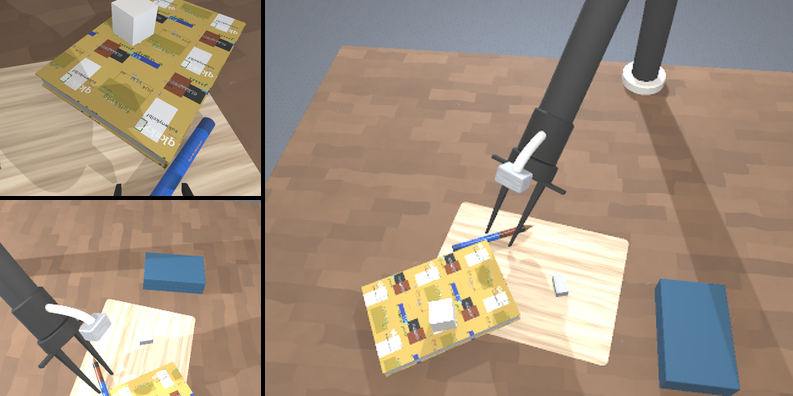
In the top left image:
Prompt: Depth estimate for the marker @ x=181, y=163, please.
[A] 12.8cm [B] 3.5cm [C] 1.8cm [D] 6.7cm
Response: [A]

Prompt: Depth estimate for point x=90, y=9, please.
[A] 8.9cm [B] 15.0cm [C] 25.5cm
Response: [C]

Prompt: Depth estimate for the block @ x=134, y=18, please.
[A] 16.2cm [B] 8.3cm
Response: [A]

